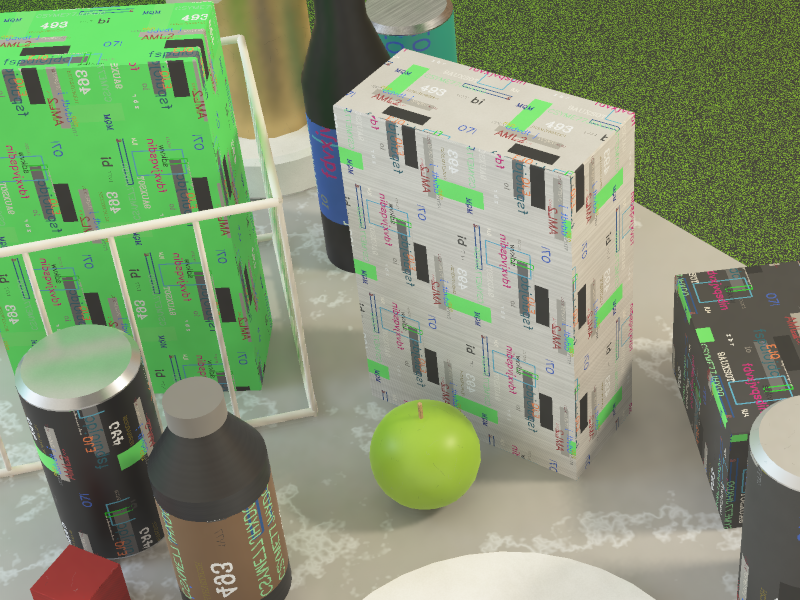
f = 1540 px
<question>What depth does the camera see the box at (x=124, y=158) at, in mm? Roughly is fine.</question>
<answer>The camera depth at the box at (x=124, y=158) is 844mm.</answer>
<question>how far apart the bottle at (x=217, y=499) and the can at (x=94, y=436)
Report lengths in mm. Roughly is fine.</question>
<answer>The bottle at (x=217, y=499) and the can at (x=94, y=436) are 84mm apart.</answer>
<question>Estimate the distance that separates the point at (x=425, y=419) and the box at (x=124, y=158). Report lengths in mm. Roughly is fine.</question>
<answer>A string stretched from the point at (x=425, y=419) to the box at (x=124, y=158) would measure 218mm.</answer>
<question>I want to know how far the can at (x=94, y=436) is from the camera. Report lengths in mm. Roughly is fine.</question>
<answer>The can at (x=94, y=436) lies at roughly 791mm from the camera.</answer>
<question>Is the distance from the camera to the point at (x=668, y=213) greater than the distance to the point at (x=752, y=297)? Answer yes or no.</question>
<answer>yes</answer>
